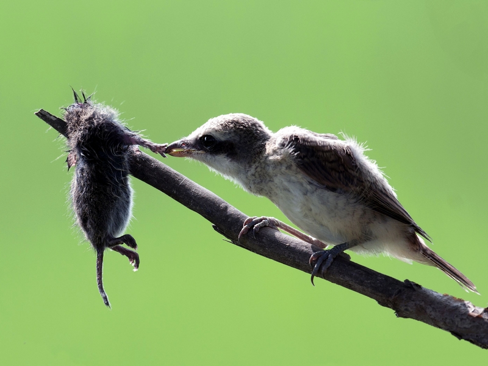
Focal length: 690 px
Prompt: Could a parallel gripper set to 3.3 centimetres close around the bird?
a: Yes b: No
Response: b: No

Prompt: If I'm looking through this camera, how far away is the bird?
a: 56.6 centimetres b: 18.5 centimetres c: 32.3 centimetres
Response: c: 32.3 centimetres

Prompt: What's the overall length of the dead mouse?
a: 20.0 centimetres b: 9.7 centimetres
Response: b: 9.7 centimetres

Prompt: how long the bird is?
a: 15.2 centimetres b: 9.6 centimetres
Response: a: 15.2 centimetres

